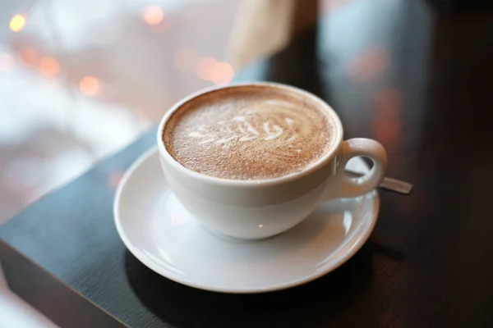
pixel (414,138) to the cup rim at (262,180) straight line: 0.189 meters
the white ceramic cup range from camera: 0.465 meters
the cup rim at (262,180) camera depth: 0.462 meters
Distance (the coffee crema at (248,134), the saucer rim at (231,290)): 0.101 meters
